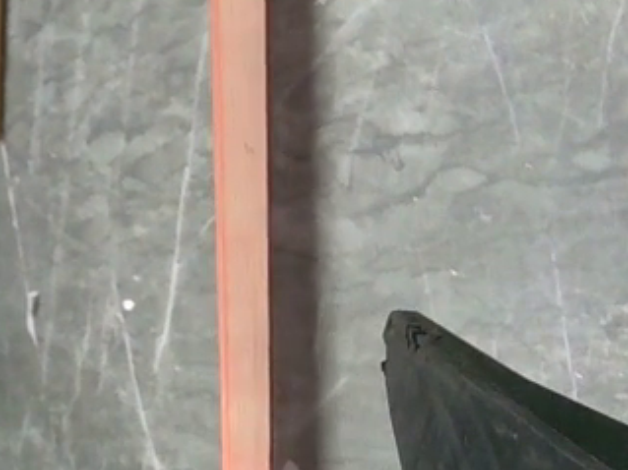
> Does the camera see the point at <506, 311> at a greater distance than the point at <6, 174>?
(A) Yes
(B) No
B
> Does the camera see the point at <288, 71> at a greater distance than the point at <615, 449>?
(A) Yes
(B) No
A
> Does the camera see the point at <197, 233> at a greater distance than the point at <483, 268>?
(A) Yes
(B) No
A
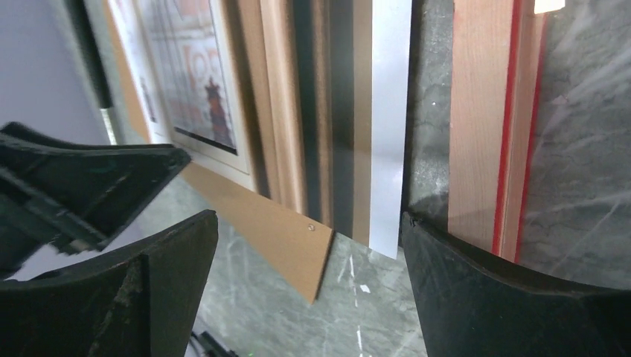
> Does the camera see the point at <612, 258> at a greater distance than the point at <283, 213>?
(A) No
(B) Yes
A
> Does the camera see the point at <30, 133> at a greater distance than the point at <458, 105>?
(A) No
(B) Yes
B
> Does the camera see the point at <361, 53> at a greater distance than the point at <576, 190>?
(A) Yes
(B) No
A
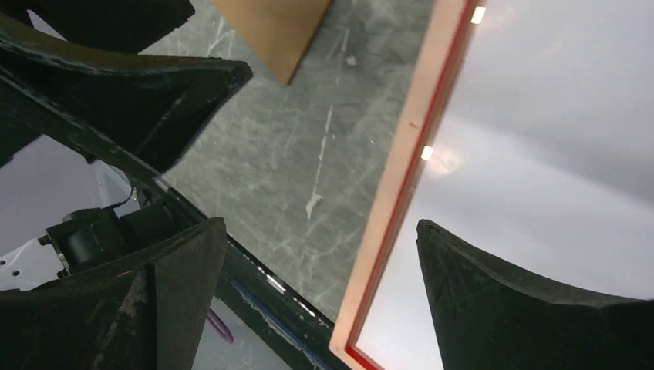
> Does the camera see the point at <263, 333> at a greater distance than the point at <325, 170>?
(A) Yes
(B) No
A
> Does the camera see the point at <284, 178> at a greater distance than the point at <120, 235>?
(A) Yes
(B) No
B
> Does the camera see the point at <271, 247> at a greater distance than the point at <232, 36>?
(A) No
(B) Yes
B
